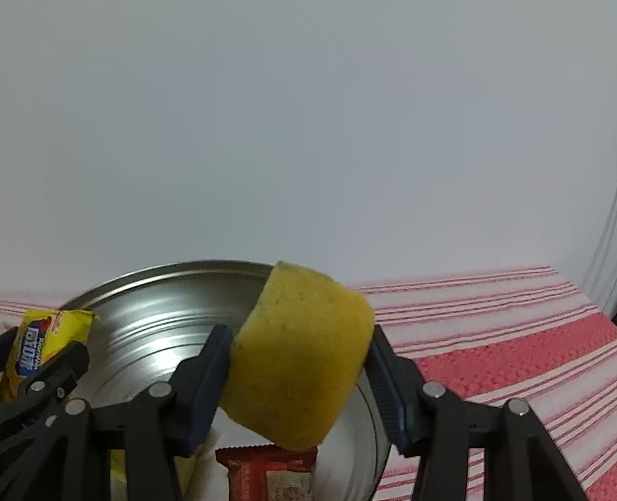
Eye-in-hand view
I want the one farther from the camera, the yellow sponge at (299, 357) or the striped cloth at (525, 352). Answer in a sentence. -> Between the yellow sponge at (299, 357) and the striped cloth at (525, 352), the greater distance from the camera belongs to the striped cloth.
